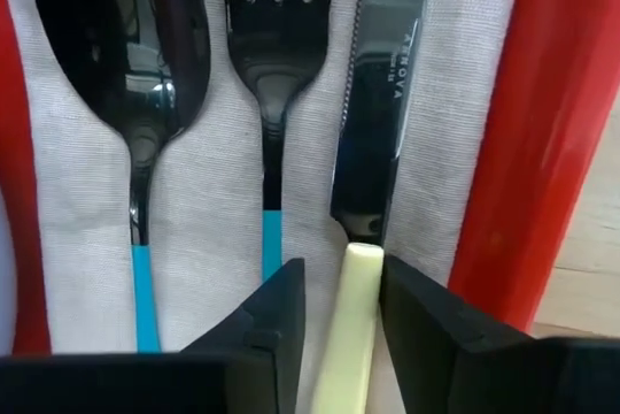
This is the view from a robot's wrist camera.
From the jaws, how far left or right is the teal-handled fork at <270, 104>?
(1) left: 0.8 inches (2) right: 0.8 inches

1

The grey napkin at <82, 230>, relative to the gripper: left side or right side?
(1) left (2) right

1

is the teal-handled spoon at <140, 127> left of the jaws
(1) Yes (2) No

1

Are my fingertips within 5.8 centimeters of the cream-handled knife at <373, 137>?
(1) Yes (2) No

1

